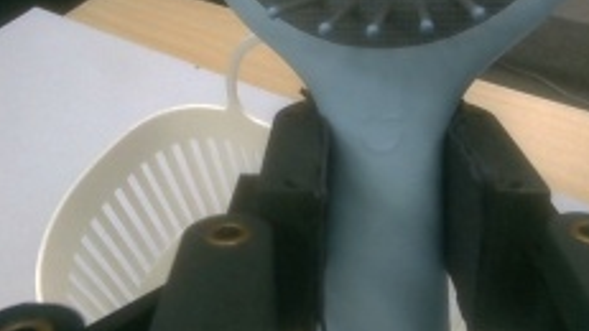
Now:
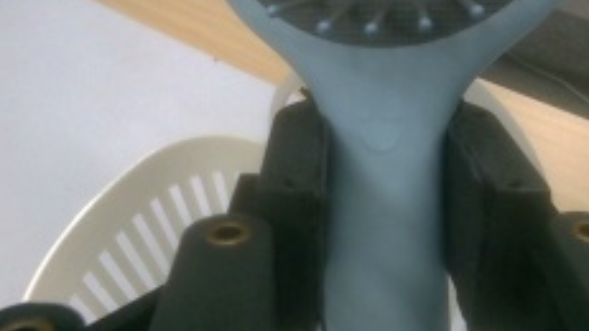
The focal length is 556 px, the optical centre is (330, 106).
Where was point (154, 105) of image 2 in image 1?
[142, 110]
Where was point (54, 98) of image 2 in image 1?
[55, 110]
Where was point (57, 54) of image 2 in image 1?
[55, 74]
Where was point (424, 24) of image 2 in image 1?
moved
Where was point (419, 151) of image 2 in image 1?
moved
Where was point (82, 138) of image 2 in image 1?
[81, 142]
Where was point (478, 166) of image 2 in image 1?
on the gripper
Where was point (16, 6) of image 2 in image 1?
[16, 36]
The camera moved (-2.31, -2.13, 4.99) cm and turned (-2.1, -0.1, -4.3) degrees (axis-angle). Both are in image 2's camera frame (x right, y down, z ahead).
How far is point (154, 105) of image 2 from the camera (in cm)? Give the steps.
Match in image 1: (142, 110)
Lens distortion: small
With the camera's turn undone = (142, 110) rotated by (2.1, 0.1, 4.3) degrees = (144, 76)
Parallax in y = 76 − 105 = -29 px
Pixels from centre = 76 − 106 = -30 px
Depth = (focal length × move down − pixels from centre × move ahead) / parallax = (556 × (-2.13) − (-30) × 4.99) / (-29) = (-1184.28 − (-149.7)) / (-29) = -1034.58 / (-29) = 35.7 cm
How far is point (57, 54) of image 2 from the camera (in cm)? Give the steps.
Match in image 1: (55, 74)
Lens distortion: small
With the camera's turn undone = (55, 74) rotated by (2.1, 0.1, 4.3) degrees = (59, 33)
Parallax in y = 33 − 54 = -21 px
Pixels from centre = 33 − 106 = -73 px
Depth = (focal length × move down − pixels from centre × move ahead) / parallax = (556 × (-2.13) − (-73) × 4.99) / (-21) = (-1184.28 − (-364.27)) / (-21) = -820.01 / (-21) = 39.0 cm
